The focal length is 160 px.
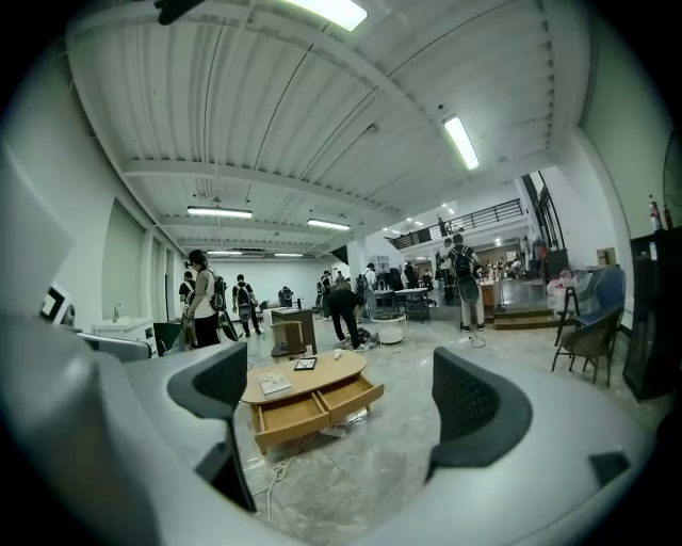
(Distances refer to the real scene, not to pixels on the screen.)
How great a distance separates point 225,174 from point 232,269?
12.747ft

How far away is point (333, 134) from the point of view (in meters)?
1.663

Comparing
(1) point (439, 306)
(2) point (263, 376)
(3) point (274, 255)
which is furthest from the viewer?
(3) point (274, 255)

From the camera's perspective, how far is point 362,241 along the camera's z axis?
5.219m

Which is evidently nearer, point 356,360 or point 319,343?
point 356,360

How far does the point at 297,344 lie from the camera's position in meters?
1.828

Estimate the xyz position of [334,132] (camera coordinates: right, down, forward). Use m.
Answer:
(-0.055, -1.660, 1.635)

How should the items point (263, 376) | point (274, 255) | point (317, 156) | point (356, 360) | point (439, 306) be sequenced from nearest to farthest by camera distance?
1. point (263, 376)
2. point (356, 360)
3. point (317, 156)
4. point (439, 306)
5. point (274, 255)

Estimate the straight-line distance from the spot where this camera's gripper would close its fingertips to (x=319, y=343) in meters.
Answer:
3.178

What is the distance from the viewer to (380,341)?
8.363 feet

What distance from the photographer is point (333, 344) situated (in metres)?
2.824

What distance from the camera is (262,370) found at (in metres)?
1.090

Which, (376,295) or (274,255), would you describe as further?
(274,255)

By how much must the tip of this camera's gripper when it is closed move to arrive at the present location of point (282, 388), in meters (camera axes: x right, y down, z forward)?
(-0.326, 0.667, 0.701)

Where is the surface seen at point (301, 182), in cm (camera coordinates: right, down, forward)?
(-62.1, -141.6, 245.9)

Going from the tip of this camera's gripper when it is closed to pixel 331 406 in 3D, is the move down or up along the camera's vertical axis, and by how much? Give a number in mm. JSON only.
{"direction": "down", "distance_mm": 792}

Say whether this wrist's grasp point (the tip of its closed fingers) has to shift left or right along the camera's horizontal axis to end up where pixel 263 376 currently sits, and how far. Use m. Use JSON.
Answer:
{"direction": "left", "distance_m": 0.510}

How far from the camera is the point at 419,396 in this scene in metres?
1.138

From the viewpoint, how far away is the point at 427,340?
2.363 metres

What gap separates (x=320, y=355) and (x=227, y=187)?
2916 mm

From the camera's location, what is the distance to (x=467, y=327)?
2282 mm

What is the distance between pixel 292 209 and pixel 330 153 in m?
1.771

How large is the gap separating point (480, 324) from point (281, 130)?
403.5cm

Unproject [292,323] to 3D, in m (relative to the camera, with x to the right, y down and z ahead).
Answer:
(-0.582, 0.698, 1.941)

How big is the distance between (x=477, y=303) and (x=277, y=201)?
13.561 feet

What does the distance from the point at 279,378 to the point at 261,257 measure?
4.974 m

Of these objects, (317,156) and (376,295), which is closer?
(317,156)
